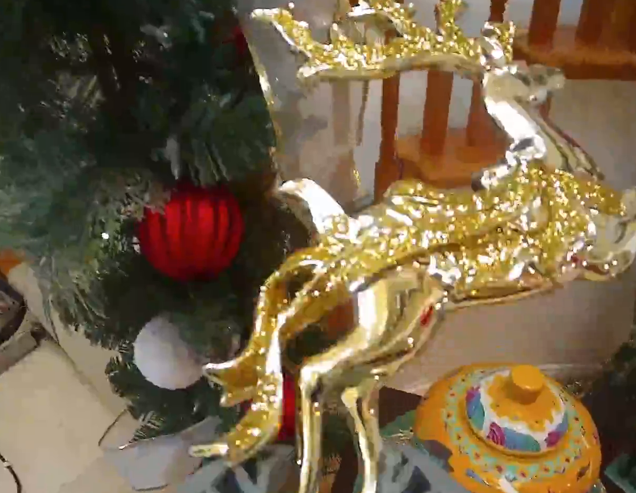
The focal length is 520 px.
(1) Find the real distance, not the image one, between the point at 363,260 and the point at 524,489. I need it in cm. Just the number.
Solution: 31
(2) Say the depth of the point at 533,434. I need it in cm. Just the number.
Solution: 35
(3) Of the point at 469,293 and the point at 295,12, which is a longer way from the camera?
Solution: point at 295,12
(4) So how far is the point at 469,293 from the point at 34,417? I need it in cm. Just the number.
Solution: 163
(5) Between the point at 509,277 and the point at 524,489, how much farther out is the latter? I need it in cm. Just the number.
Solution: 22
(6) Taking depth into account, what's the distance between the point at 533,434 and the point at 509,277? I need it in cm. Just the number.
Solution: 29
